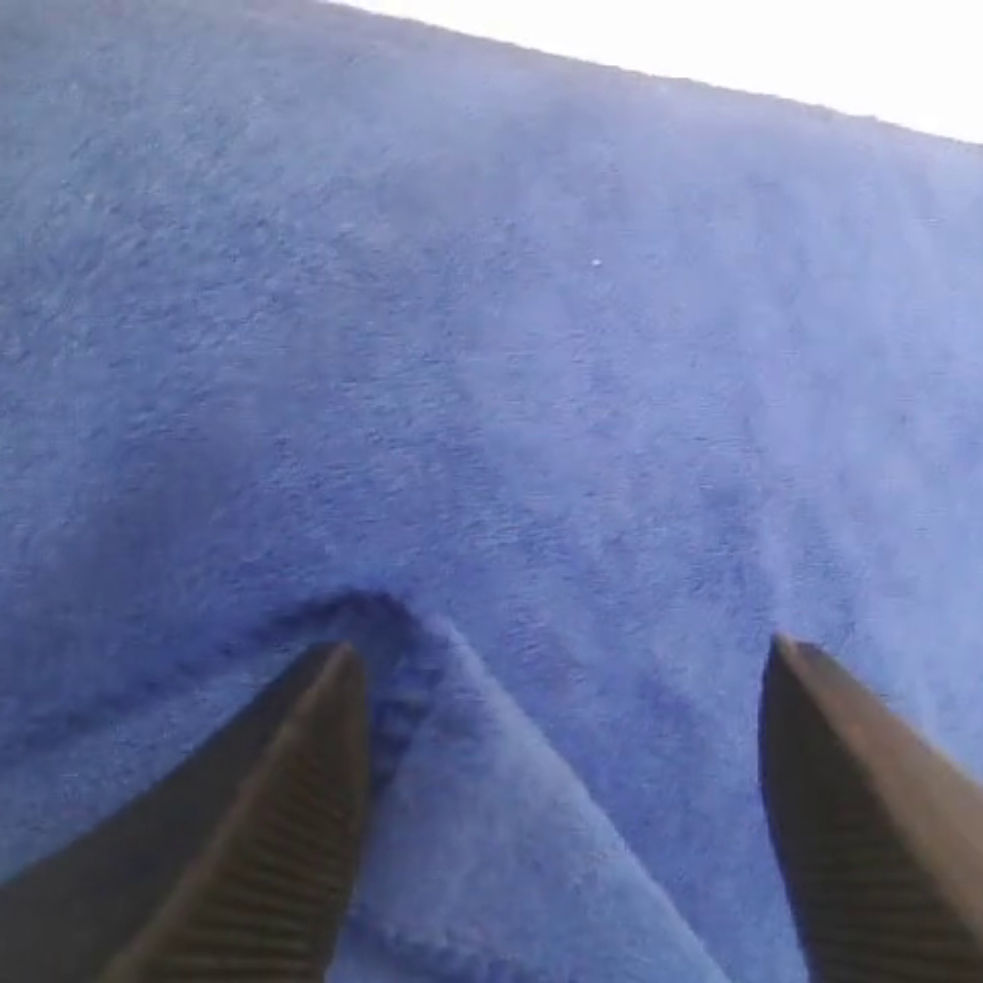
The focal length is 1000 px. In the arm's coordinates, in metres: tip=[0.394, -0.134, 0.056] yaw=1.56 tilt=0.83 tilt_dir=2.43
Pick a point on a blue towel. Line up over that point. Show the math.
Blue towel: at (310, 312)
Where the gripper would land: (412, 710)
Error right in the image: about -0.018 m
Error up in the image: about 0.062 m
Image right, in the arm's axes = (cos(yaw), sin(yaw)) = (cos(1.56), sin(1.56)) = (0.011, 1.000)
Image up, in the arm's axes = (-sin(yaw), cos(yaw)) = (-1.000, 0.011)
Move = error right * image right + error up * image up = -0.018 * (0.011, 1.000) + 0.062 * (-1.000, 0.011) = (-0.062, -0.017) m
Target = tip + move = (0.394, -0.134) + (-0.062, -0.017) = (0.332, -0.151) m
Distance to move = sqrt((-0.062)^2 + (-0.017)^2) = 0.064 m
Lined up already (within 0.02 m)? 0.064 >= 0.02, so no
